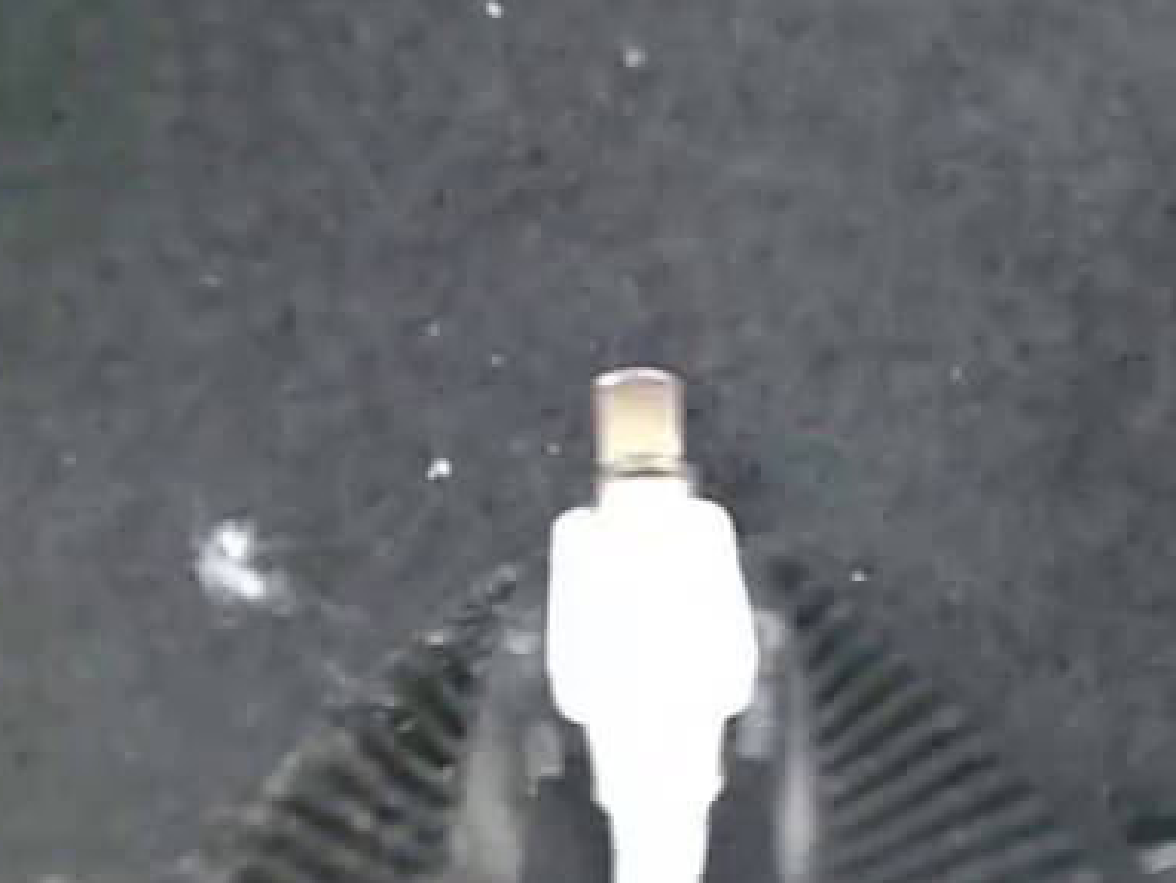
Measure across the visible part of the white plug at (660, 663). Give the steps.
Real size ≈ 1.7 cm
Opposite edges: (545, 663), (759, 663)
Size in the image = 759 - 545 = 214 px
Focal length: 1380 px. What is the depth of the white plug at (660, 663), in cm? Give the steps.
Depth = focal length * real size / size in the image = 1380 * 1.7 / 214 = 11.0 cm
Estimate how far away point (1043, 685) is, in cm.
13.0
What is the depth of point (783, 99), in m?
0.107
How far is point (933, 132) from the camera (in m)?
0.110
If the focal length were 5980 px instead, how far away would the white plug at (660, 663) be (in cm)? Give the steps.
Depth = focal length * real size / size in the image = 5980 * 1.7 / 214 = 47.5 cm
